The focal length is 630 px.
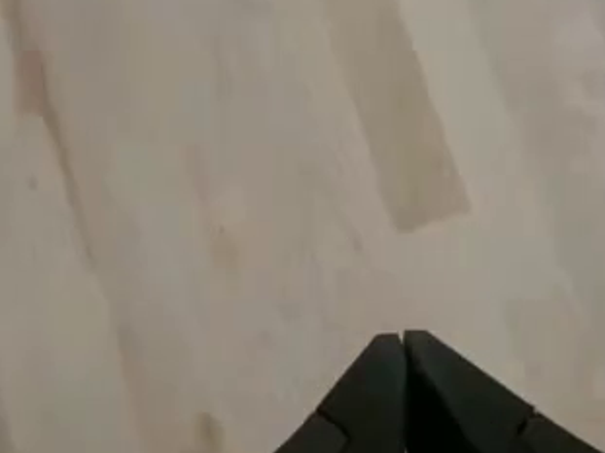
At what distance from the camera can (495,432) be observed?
6.6 centimetres

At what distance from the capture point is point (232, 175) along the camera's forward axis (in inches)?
11.90

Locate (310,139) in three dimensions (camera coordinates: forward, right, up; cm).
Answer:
(32.1, 0.4, 4.4)

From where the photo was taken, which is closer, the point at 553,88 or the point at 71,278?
the point at 71,278

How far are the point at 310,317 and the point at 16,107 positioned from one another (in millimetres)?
159

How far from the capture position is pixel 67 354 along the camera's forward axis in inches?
10.18

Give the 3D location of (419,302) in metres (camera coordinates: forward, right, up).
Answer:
(0.317, 0.060, -0.039)

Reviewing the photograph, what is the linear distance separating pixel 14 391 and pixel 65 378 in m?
0.019

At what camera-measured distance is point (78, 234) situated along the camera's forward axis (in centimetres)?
27.3

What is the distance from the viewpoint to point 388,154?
33.4cm

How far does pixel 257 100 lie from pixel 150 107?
53 mm

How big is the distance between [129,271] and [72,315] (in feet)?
0.096

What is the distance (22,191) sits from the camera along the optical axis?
27.0 centimetres

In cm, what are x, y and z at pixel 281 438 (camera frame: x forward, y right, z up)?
(27.7, -0.9, -9.5)

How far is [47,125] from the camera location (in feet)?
0.921

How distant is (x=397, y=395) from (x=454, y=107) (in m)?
0.304

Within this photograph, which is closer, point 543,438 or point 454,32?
point 543,438

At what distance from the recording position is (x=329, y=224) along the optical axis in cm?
31.2

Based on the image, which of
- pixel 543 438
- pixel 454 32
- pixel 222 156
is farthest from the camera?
pixel 454 32

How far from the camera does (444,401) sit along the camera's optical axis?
0.075 metres

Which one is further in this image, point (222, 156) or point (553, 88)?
point (553, 88)

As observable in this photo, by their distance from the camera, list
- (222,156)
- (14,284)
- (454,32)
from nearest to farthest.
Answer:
(14,284), (222,156), (454,32)
